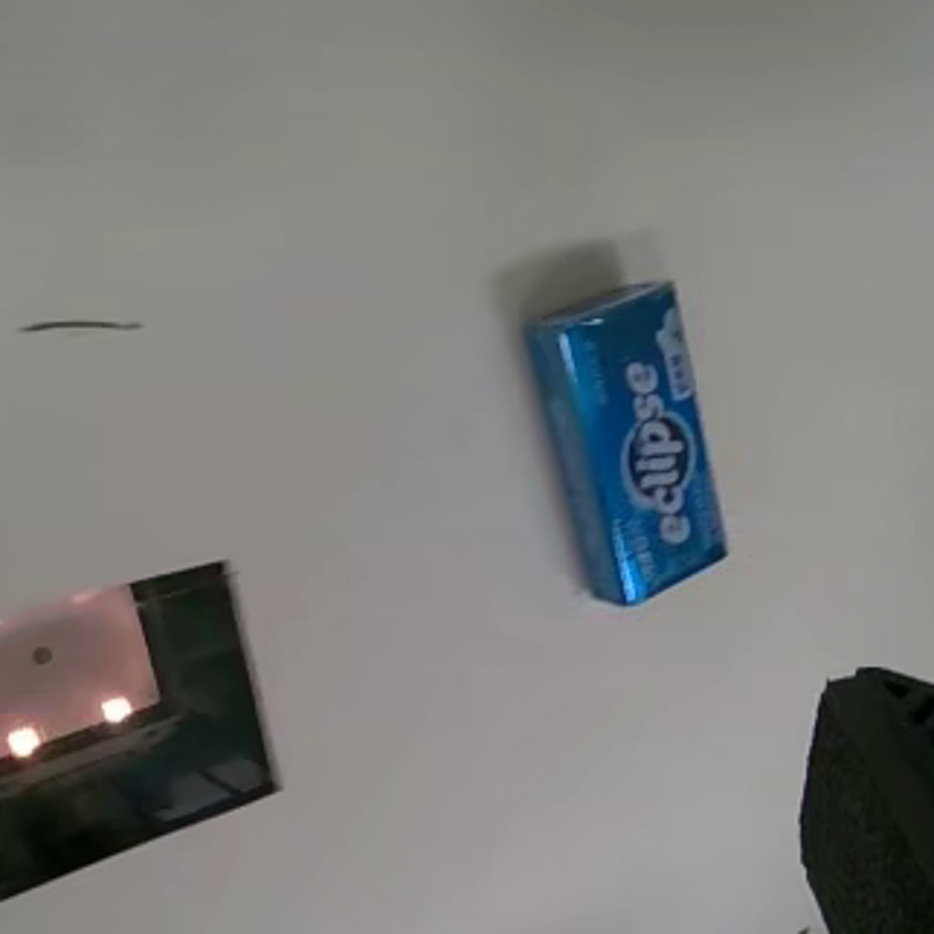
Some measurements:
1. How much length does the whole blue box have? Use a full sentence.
The physical length of the whole blue box comes to roughly 7.7 cm.
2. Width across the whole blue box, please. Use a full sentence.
The true width of the whole blue box is 3.8 cm.
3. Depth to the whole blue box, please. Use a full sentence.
The camera sees the whole blue box at a depth of 28.0 cm.
